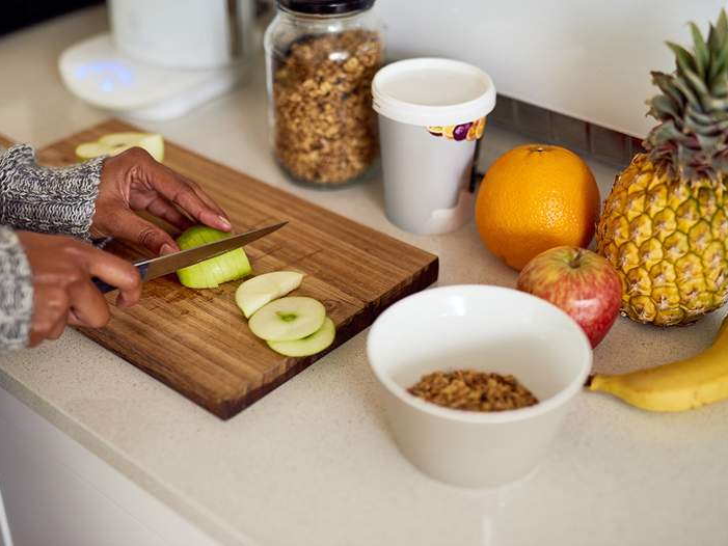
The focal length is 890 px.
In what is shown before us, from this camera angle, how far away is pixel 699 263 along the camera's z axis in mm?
784

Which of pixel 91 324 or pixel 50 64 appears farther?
pixel 50 64

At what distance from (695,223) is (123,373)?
52 centimetres

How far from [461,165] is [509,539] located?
1.42ft

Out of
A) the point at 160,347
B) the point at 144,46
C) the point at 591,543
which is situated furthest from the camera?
the point at 144,46

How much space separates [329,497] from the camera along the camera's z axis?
2.26 ft

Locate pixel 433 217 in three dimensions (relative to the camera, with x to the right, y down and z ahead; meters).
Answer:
(0.08, -0.06, 0.99)

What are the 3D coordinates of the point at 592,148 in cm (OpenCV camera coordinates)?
(27, -15, 105)

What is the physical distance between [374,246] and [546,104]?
0.27 meters

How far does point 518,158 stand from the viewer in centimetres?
89

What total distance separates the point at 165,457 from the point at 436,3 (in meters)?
0.62

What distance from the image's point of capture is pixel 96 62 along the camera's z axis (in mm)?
1258

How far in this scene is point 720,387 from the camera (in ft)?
2.50

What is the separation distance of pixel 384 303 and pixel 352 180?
247 mm

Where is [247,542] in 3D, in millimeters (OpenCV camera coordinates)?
(-86, 199, 656)

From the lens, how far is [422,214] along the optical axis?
993 mm

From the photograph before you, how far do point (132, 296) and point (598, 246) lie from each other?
43 cm

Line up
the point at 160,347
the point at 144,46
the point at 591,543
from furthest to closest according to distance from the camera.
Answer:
the point at 144,46 > the point at 160,347 > the point at 591,543

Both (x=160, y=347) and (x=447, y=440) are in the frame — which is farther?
(x=160, y=347)

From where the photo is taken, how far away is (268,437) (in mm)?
741

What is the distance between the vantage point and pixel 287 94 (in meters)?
1.02

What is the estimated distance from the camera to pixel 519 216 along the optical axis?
883 millimetres

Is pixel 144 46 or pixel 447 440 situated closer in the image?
pixel 447 440
